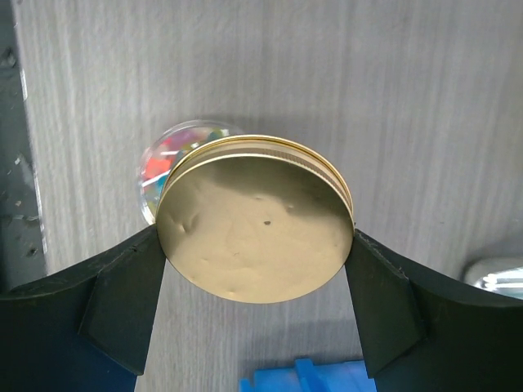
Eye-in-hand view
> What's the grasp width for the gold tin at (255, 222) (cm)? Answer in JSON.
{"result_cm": 7.7}
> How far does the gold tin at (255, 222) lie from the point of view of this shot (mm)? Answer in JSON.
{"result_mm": 125}
